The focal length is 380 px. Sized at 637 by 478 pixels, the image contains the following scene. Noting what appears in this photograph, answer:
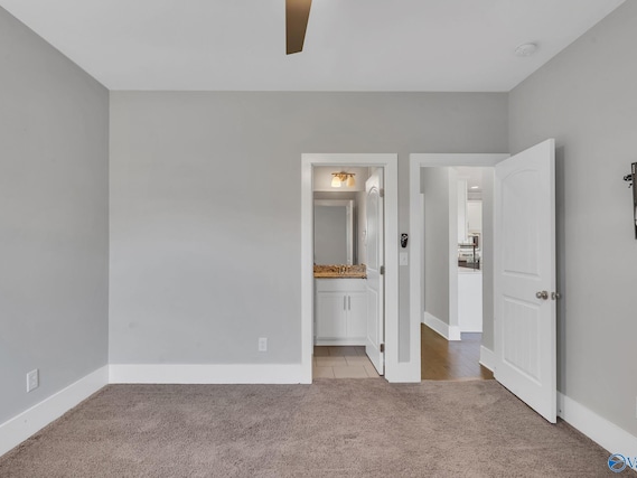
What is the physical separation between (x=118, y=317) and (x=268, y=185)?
1743 millimetres

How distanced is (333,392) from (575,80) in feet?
9.37

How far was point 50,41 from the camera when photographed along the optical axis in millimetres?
2571

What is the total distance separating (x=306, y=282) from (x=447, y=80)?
81.3 inches

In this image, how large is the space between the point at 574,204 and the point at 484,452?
1690 mm

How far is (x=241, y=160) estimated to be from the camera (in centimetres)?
334

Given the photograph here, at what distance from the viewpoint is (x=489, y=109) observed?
338 cm

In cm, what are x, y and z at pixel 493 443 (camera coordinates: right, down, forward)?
(107, 125, 232)

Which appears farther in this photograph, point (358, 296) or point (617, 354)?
point (358, 296)

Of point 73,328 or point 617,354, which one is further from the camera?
point 73,328

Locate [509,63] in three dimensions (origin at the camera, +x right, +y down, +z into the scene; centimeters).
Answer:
(143, -132, 284)

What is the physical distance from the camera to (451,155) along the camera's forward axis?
3.34 m

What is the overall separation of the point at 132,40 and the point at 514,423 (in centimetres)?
364

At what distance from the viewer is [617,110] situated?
2.20 meters

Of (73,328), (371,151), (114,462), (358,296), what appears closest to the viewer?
(114,462)

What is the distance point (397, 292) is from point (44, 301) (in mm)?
2661

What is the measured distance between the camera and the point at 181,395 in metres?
3.02

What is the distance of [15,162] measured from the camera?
2.31 meters

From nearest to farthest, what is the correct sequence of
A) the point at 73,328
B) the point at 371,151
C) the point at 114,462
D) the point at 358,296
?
the point at 114,462, the point at 73,328, the point at 371,151, the point at 358,296

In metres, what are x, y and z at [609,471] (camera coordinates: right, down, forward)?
(1.55, 1.24, 2.02)

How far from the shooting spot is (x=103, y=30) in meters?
2.43

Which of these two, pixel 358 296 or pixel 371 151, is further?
pixel 358 296

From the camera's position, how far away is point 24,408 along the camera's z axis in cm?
237
